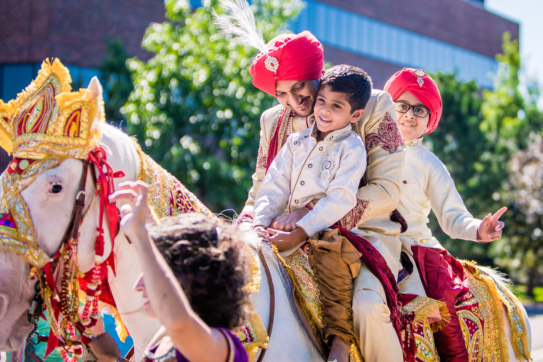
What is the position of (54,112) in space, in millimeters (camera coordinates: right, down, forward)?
(-897, -283, 2002)

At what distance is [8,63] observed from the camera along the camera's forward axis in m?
16.2

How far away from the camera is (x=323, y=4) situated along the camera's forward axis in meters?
23.4

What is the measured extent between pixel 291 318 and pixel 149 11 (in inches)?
745

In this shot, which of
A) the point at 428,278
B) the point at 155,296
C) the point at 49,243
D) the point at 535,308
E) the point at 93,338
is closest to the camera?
the point at 155,296

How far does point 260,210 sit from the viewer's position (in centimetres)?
253

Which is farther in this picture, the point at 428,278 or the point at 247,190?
the point at 247,190

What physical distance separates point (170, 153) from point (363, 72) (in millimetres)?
7105

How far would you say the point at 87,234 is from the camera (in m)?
1.98

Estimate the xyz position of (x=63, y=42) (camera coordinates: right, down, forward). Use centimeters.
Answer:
(-721, -478, 1678)

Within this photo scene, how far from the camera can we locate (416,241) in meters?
3.22

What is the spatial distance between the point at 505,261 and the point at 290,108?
65.5 ft

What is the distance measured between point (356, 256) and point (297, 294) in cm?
33

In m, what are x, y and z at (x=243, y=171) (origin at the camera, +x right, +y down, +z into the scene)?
(-0.55, -0.20, 9.62)

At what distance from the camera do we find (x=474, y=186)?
58.4 ft

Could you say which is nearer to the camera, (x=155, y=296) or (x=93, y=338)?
(x=155, y=296)

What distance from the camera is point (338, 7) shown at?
24.4 meters

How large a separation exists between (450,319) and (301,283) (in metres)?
1.13

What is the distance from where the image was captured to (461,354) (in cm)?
285

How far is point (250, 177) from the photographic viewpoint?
9.72m

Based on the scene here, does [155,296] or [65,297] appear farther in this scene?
[65,297]

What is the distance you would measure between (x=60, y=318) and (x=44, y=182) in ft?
1.84

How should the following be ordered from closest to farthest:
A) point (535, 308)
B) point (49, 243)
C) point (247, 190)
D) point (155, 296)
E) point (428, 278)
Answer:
1. point (155, 296)
2. point (49, 243)
3. point (428, 278)
4. point (247, 190)
5. point (535, 308)
